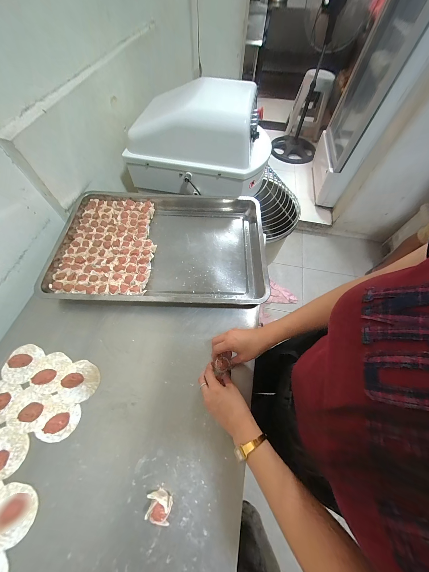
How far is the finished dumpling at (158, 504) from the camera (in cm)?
34.3
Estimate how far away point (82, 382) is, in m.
0.424
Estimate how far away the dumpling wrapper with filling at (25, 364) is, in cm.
44.8
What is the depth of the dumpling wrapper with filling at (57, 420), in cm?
39.9
